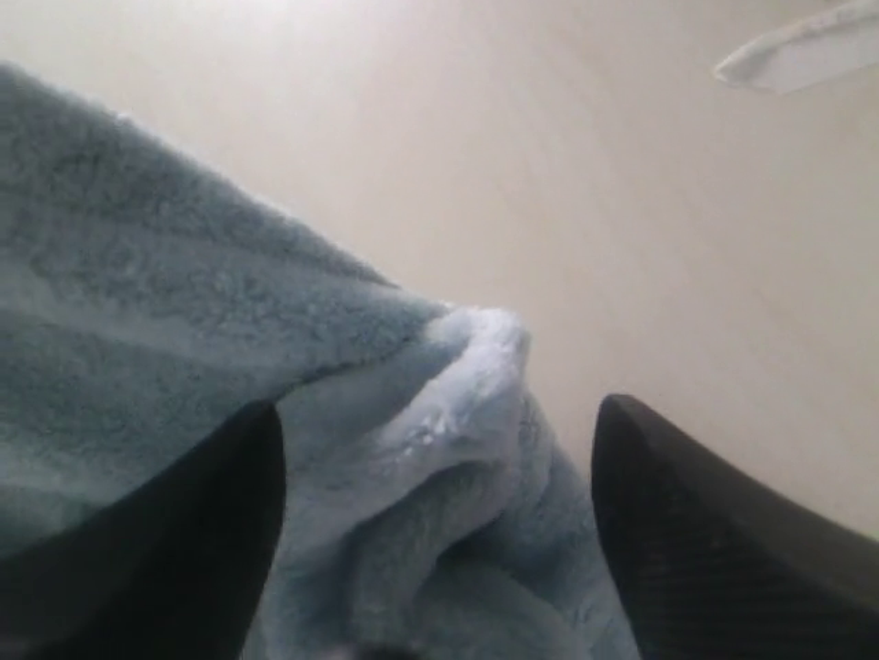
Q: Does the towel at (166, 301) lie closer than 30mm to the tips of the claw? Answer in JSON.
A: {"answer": false}
